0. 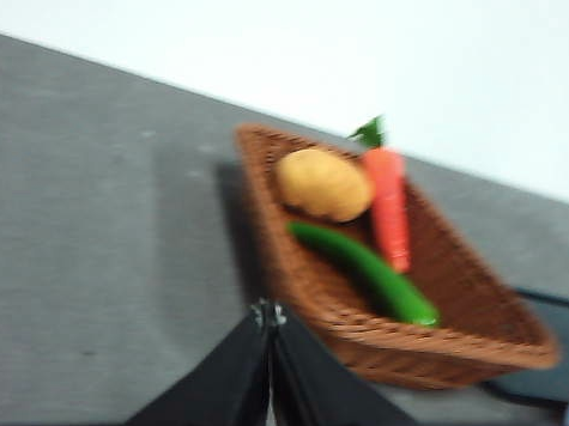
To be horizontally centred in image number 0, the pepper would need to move left.
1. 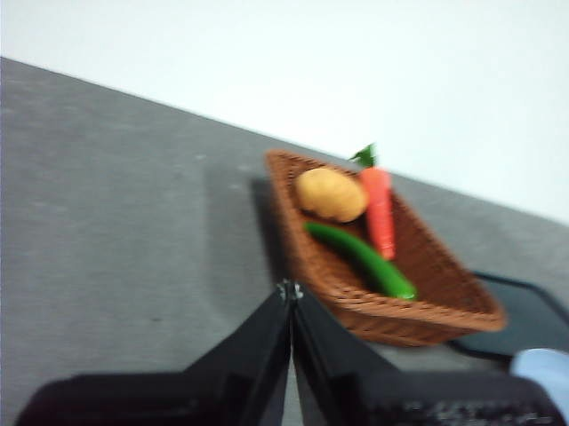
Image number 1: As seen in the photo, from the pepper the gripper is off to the left.
